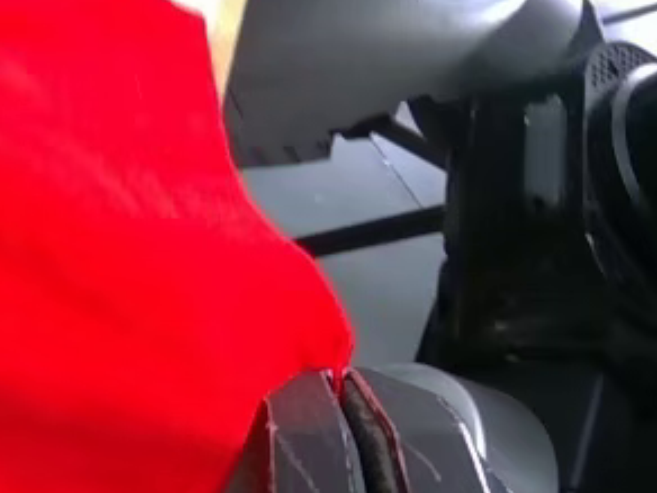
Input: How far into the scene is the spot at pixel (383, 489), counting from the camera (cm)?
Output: That's 7.1 centimetres.
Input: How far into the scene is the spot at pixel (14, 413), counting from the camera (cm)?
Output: That's 9.4 centimetres.
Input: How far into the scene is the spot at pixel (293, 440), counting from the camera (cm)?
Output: That's 7.5 centimetres.
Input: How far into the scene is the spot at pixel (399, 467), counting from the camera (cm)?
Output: That's 7.3 centimetres.
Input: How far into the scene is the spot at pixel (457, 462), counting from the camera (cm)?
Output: That's 7.4 centimetres.
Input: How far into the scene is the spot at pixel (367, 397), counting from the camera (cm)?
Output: That's 8.5 centimetres.
